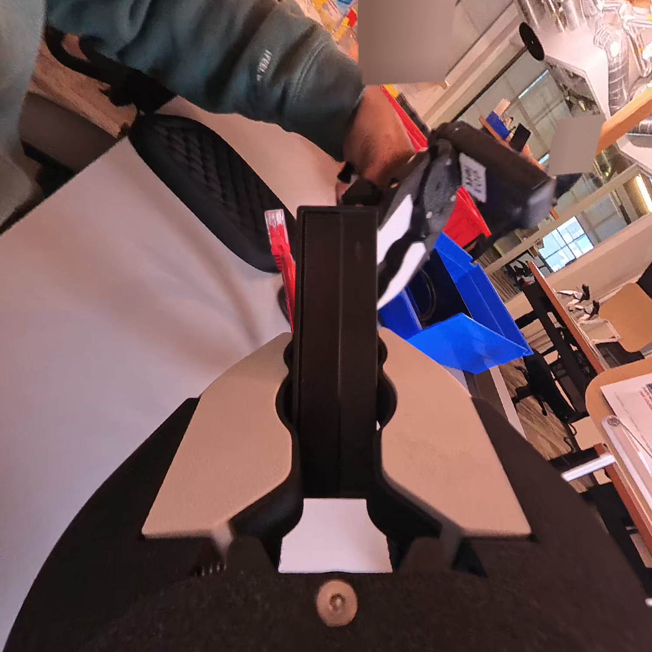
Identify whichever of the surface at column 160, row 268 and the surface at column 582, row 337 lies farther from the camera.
The surface at column 582, row 337
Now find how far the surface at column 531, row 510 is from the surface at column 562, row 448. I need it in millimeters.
~4617 millimetres
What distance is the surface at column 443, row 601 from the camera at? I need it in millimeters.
~45 millimetres
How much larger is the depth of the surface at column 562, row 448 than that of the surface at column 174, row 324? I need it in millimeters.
~3404 millimetres
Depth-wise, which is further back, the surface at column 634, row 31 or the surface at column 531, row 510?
The surface at column 634, row 31
